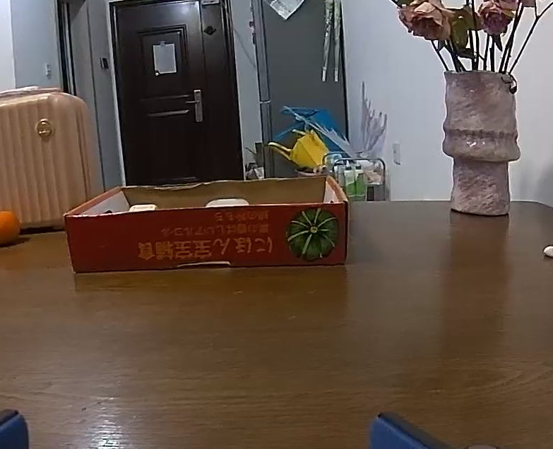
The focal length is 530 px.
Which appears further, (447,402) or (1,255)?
(1,255)

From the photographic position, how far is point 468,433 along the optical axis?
0.27 metres

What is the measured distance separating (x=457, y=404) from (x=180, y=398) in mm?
180

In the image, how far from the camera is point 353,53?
3.04 meters

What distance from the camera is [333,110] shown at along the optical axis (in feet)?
11.17

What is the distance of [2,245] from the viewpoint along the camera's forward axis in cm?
77.2

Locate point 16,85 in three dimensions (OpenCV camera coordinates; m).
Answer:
(-1.538, -0.893, 2.844)

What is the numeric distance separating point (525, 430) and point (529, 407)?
2.8cm

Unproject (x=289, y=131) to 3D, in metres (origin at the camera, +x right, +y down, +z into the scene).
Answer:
(0.086, -0.574, 3.226)

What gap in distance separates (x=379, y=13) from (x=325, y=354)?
7.347 feet

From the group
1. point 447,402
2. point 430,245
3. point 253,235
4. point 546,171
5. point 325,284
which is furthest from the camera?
point 546,171

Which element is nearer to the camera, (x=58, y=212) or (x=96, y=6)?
(x=58, y=212)

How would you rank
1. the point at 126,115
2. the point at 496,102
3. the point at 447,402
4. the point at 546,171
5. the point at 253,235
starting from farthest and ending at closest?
the point at 126,115, the point at 546,171, the point at 496,102, the point at 253,235, the point at 447,402

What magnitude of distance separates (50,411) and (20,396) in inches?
1.45

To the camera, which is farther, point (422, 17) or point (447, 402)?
point (422, 17)

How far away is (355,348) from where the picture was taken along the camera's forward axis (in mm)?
389

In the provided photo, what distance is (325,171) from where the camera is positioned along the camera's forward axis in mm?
2737

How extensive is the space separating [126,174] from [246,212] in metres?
4.85

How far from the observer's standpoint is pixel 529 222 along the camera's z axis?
813mm

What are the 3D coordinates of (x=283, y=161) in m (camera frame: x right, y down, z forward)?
(0.051, -0.413, 3.436)

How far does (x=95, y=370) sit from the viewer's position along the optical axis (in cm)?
36.2

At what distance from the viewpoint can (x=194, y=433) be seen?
0.936 ft

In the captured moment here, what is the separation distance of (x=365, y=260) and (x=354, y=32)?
261.9cm
